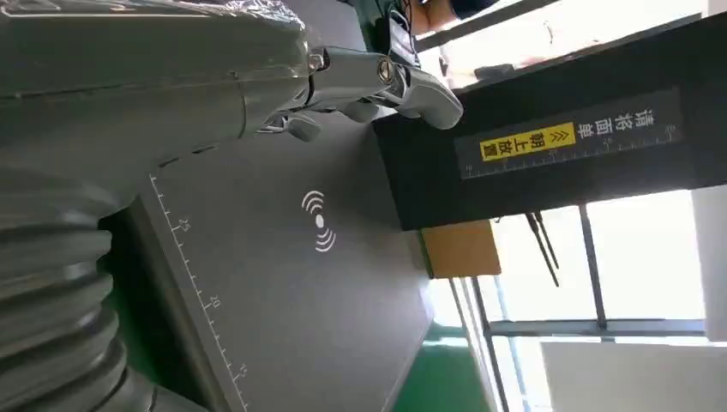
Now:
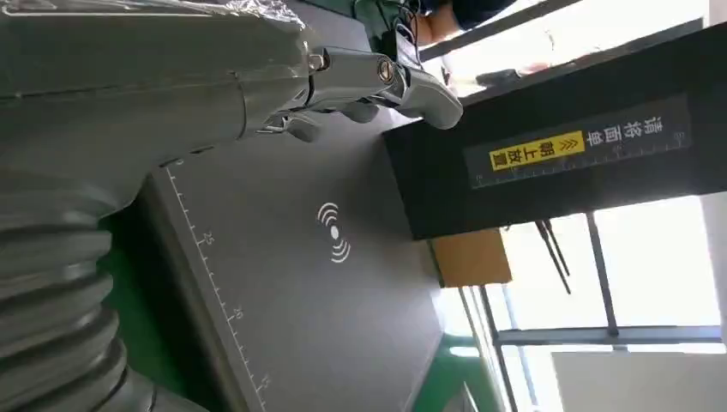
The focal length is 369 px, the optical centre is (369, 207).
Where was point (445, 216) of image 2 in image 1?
[434, 207]
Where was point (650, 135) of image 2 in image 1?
[641, 128]
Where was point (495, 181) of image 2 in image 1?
[485, 172]
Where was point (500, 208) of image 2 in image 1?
[490, 199]
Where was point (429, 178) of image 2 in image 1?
[419, 168]
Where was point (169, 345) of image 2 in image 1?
[142, 334]
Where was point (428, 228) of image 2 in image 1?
[417, 219]
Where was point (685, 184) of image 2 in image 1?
[675, 178]
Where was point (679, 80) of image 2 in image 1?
[673, 72]
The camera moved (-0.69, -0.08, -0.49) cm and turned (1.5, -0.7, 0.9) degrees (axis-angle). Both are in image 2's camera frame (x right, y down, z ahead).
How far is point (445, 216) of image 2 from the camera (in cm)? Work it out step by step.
Match in image 1: (434, 207)
Lens distortion: small
Without the rotation = (434, 207) rotated by (-1.5, 0.7, -0.9) degrees = (439, 216)
Parallax in x = 439 - 445 = -6 px, too small to triangulate
Depth ≈ 40.4 cm
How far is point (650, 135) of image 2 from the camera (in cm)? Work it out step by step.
Match in image 1: (641, 128)
Lens distortion: small
Without the rotation = (641, 128) rotated by (-1.5, 0.7, -0.9) degrees = (645, 133)
Parallax in x = 645 - 650 = -5 px, too small to triangulate
Depth ≈ 31.4 cm
